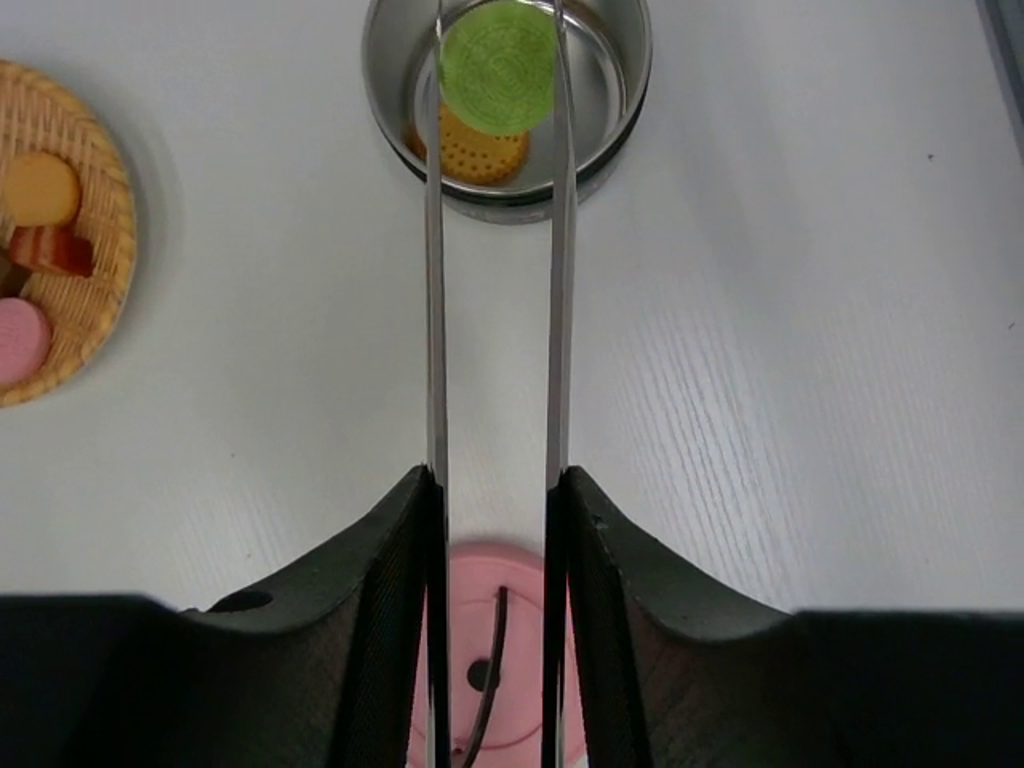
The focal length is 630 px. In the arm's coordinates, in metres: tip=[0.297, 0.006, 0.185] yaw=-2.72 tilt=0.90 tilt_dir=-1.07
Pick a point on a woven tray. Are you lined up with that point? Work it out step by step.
Woven tray: at (44, 119)
Going straight down, the gripper lands at: (534, 436)
Gap right in the picture: about -0.249 m
Gap up in the picture: about 0.159 m
Picture right, in the arm's axes = (cos(yaw), sin(yaw)) = (cos(-2.72), sin(-2.72)) = (-0.912, -0.409)
Picture up, in the arm's axes = (-sin(yaw), cos(yaw)) = (0.409, -0.912)
Move = gap right * picture right + gap up * picture up = -0.249 * (-0.912, -0.409) + 0.159 * (0.409, -0.912) = (0.292, -0.043) m
Target = tip + move = (0.297, 0.006) + (0.292, -0.043) = (0.589, -0.037) m
Distance to move = sqrt(0.292^2 + (-0.043)^2) = 0.295 m
Lined up (within 0.02 m)? 0.295 >= 0.02, so no
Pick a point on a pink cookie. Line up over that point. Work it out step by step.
Pink cookie: at (23, 320)
Going straight down, the gripper lands at: (534, 436)
Gap right in the picture: about -0.259 m
Gap up in the picture: about 0.057 m
Picture right, in the arm's axes = (cos(yaw), sin(yaw)) = (cos(-2.72), sin(-2.72)) = (-0.912, -0.409)
Picture up, in the arm's axes = (-sin(yaw), cos(yaw)) = (0.409, -0.912)
Move = gap right * picture right + gap up * picture up = -0.259 * (-0.912, -0.409) + 0.057 * (0.409, -0.912) = (0.260, 0.054) m
Target = tip + move = (0.297, 0.006) + (0.260, 0.054) = (0.557, 0.060) m
Distance to move = sqrt(0.260^2 + 0.054^2) = 0.266 m
Lined up to begin with (within 0.02 m)? 0.266 >= 0.02, so no
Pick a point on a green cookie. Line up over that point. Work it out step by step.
Green cookie: at (500, 48)
Going straight down, the gripper lands at: (534, 436)
Gap right in the picture: about -0.005 m
Gap up in the picture: about 0.130 m
Picture right, in the arm's axes = (cos(yaw), sin(yaw)) = (cos(-2.72), sin(-2.72)) = (-0.912, -0.409)
Picture up, in the arm's axes = (-sin(yaw), cos(yaw)) = (0.409, -0.912)
Move = gap right * picture right + gap up * picture up = -0.005 * (-0.912, -0.409) + 0.130 * (0.409, -0.912) = (0.058, -0.117) m
Target = tip + move = (0.297, 0.006) + (0.058, -0.117) = (0.355, -0.111) m
Distance to move = sqrt(0.058^2 + (-0.117)^2) = 0.131 m
Lined up to begin with (within 0.02 m)? 0.131 >= 0.02, so no
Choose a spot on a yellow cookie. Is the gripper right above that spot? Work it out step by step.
Yellow cookie: at (40, 183)
Going straight down, the gripper lands at: (534, 436)
Gap right in the picture: about -0.247 m
Gap up in the picture: about 0.125 m
Picture right, in the arm's axes = (cos(yaw), sin(yaw)) = (cos(-2.72), sin(-2.72)) = (-0.912, -0.409)
Picture up, in the arm's axes = (-sin(yaw), cos(yaw)) = (0.409, -0.912)
Move = gap right * picture right + gap up * picture up = -0.247 * (-0.912, -0.409) + 0.125 * (0.409, -0.912) = (0.276, -0.013) m
Target = tip + move = (0.297, 0.006) + (0.276, -0.013) = (0.573, -0.007) m
Distance to move = sqrt(0.276^2 + (-0.013)^2) = 0.276 m
Lined up (within 0.02 m)? 0.276 >= 0.02, so no
